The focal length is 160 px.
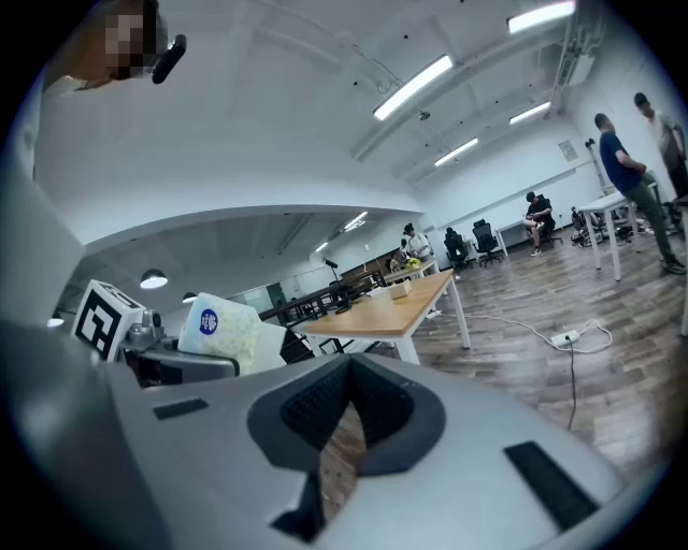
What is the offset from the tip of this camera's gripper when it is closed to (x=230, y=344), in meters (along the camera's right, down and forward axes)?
(-0.120, 0.022, 0.038)

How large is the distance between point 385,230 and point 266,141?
5.059m

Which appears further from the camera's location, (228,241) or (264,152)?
(228,241)

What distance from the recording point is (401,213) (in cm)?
417.9

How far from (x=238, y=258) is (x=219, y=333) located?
275.77 inches

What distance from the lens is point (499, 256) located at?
334.0 cm

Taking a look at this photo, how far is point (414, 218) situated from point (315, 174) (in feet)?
13.556

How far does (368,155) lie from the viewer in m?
3.074

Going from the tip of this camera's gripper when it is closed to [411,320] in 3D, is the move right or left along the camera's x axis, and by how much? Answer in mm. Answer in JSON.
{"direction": "right", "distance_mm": 263}

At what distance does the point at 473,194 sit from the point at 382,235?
350.4cm

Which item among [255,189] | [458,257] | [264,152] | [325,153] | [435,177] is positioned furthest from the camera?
[435,177]

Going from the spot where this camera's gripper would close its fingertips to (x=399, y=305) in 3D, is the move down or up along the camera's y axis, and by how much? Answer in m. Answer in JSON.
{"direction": "down", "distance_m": 0.124}

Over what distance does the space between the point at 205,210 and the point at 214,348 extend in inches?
70.84

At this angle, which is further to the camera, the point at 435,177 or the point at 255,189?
the point at 435,177

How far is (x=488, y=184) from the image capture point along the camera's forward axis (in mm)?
3425

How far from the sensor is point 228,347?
0.142 meters

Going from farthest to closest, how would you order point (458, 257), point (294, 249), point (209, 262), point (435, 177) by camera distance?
point (294, 249) > point (209, 262) > point (435, 177) > point (458, 257)

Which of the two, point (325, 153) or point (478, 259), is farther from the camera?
point (478, 259)

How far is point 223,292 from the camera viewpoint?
16.660 feet

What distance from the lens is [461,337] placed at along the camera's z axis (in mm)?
1439

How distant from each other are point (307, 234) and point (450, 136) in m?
6.198

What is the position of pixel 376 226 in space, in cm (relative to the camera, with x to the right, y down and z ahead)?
(112.5, -195.7, 635.1)

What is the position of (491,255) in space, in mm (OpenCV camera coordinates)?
(4020, -552, 3704)

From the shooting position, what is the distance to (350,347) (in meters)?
2.103

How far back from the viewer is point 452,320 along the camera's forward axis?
186.3cm

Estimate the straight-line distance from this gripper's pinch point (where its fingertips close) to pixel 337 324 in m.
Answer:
0.980

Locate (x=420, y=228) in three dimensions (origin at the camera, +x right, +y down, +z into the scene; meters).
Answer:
(2.467, -1.593, 5.208)
